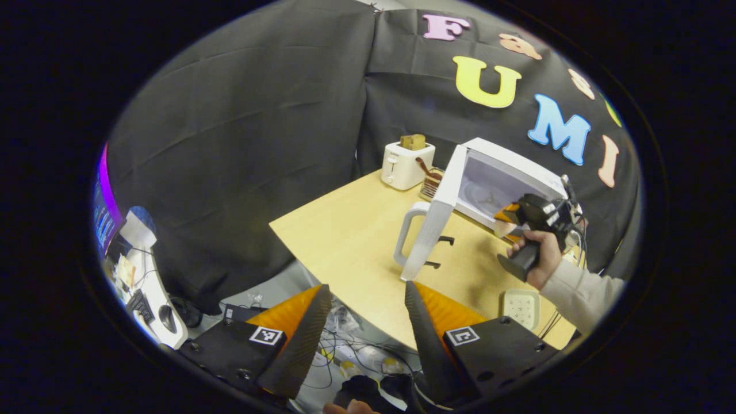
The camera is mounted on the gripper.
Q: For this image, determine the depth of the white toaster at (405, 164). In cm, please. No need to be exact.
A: 62 cm
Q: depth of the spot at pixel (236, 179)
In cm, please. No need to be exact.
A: 66 cm
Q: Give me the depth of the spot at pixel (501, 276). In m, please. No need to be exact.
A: 0.38 m
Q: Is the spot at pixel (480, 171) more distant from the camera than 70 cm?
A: no
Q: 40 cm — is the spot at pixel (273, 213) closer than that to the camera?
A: no
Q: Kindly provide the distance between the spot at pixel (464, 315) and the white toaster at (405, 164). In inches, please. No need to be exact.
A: 23 in
